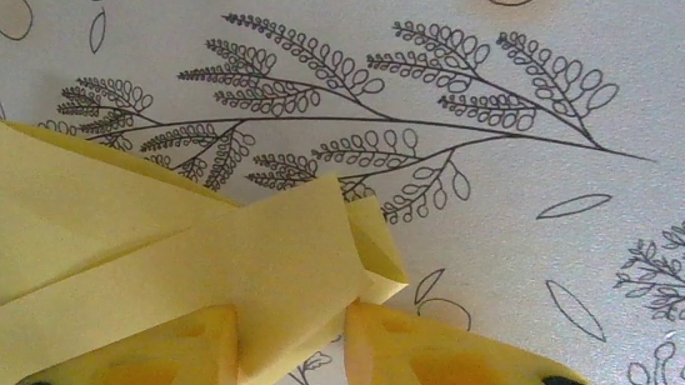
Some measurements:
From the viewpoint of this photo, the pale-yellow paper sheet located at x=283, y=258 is 8.8cm away.
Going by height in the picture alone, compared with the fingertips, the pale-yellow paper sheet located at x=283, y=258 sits higher.
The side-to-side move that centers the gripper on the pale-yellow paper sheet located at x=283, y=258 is 0.2cm left.
